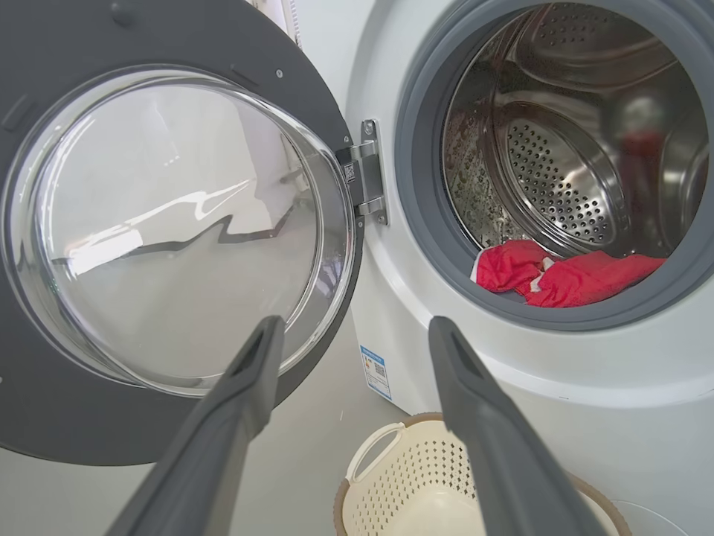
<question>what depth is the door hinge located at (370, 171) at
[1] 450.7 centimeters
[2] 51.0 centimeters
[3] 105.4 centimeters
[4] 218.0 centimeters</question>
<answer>2</answer>
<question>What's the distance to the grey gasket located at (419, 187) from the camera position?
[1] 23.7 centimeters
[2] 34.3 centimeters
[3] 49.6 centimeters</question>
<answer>3</answer>
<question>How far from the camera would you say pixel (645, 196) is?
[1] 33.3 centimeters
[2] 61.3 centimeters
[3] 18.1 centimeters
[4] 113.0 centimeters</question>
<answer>2</answer>
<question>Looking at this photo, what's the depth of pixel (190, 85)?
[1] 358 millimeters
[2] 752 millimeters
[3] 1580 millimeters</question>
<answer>1</answer>
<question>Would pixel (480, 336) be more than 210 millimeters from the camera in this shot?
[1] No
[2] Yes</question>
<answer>2</answer>
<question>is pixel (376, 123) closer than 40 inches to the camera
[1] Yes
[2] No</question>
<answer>1</answer>
